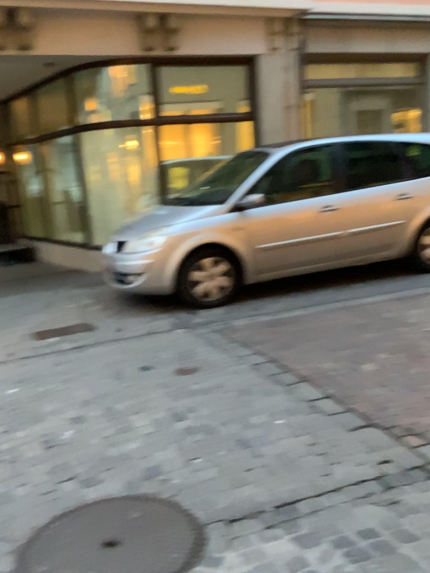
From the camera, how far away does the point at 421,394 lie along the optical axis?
3.54 meters

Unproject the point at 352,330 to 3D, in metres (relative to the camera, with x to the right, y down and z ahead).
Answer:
(1.05, 0.34, 4.77)

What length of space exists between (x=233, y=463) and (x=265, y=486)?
0.25 metres

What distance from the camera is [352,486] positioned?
2.67m

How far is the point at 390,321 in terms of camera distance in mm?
4871

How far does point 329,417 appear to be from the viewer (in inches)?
133

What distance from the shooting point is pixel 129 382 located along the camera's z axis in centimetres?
405

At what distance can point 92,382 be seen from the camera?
13.5 feet

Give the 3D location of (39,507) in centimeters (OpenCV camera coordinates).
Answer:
(-76, 96, 267)

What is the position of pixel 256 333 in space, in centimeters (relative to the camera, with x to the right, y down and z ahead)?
(33, 38, 492)

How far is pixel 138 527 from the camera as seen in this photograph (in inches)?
97.5

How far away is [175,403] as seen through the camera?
3.66 meters

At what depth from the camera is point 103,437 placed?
3268 millimetres
